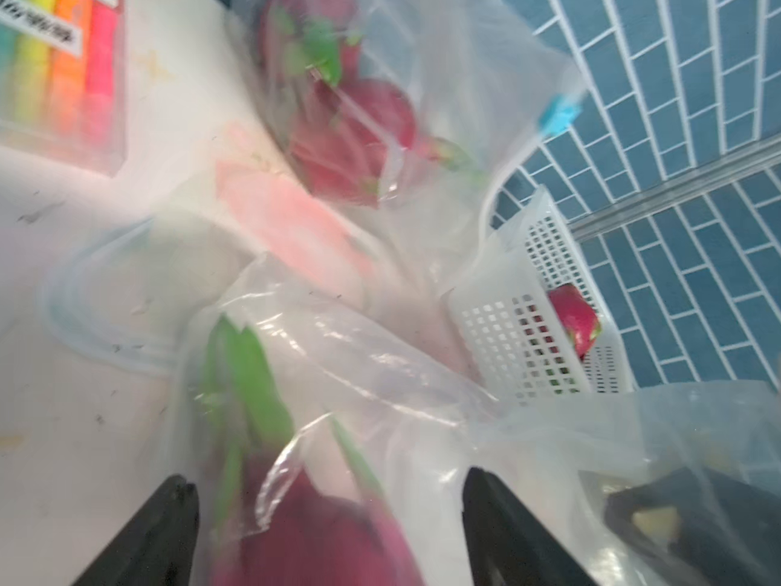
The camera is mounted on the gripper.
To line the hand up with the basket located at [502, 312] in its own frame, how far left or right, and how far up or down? 174 mm right and 151 mm down.
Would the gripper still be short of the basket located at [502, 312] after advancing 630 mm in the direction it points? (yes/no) No.
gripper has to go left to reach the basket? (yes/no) No.
